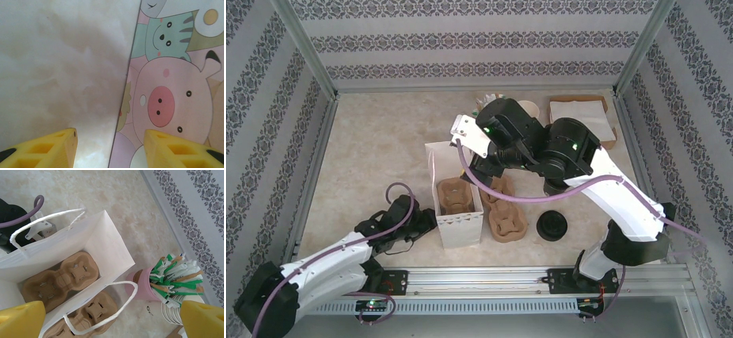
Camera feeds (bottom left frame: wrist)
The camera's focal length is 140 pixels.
Horizontally, the carrier seen at (59, 278) is offset from the gripper to the left.
In this image, the depth of the carrier seen at (59, 278) is roughly 38.8 centimeters.
